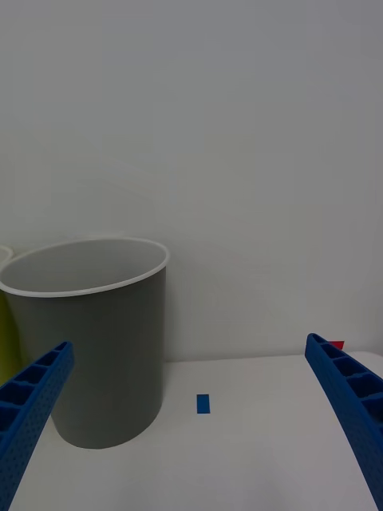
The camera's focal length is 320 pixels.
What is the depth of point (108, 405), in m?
0.37
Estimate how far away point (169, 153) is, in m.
0.45
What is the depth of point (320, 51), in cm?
40.9
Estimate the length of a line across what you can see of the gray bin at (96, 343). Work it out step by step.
True size ≈ 28.1 cm
Opposite edges: (84, 239), (84, 447)
Size in pixels = 447 - 239 = 208 px
